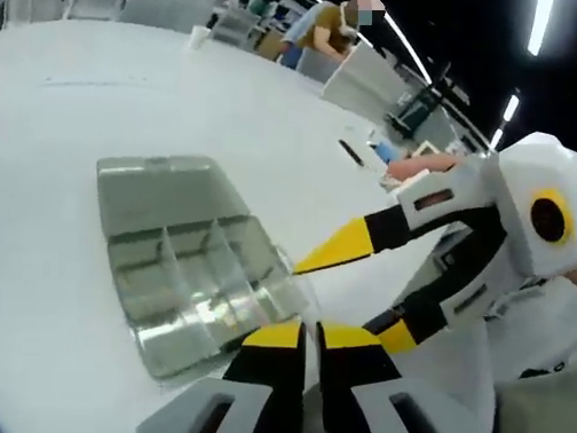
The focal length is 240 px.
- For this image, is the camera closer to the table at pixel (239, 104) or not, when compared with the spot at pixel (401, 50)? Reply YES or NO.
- YES
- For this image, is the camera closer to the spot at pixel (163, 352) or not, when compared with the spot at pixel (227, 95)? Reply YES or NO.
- YES
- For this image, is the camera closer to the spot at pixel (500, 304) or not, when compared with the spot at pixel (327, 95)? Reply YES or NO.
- NO
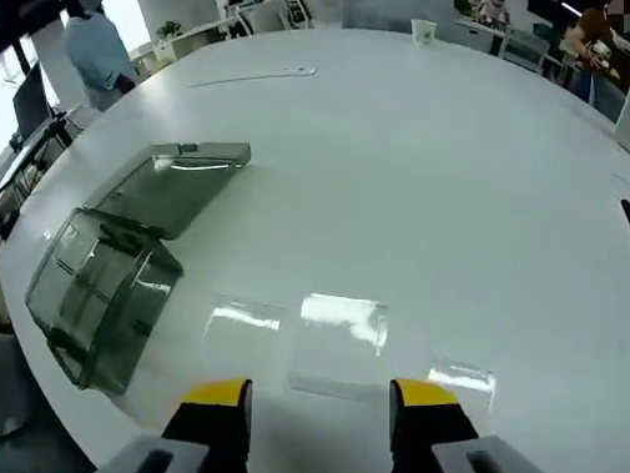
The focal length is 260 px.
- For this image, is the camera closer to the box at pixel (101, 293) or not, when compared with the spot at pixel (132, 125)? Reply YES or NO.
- YES
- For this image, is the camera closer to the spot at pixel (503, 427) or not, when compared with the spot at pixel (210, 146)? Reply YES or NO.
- YES
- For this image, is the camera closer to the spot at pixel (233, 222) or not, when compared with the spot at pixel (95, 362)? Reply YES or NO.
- NO
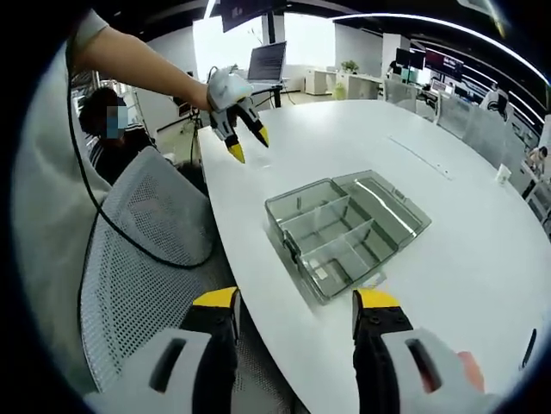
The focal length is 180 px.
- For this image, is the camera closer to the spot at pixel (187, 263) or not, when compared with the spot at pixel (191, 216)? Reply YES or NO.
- YES
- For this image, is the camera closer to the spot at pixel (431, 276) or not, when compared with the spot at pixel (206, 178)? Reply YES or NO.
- YES
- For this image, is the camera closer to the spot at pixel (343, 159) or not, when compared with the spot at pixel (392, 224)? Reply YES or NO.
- NO
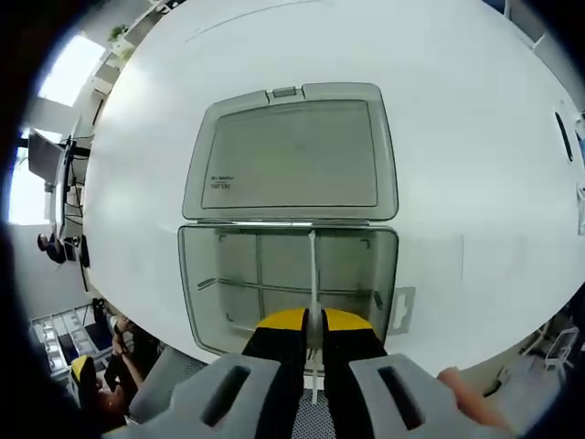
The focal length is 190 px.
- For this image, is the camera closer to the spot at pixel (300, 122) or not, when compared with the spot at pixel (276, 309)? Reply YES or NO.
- YES
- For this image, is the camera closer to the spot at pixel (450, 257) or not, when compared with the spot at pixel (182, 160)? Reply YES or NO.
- YES
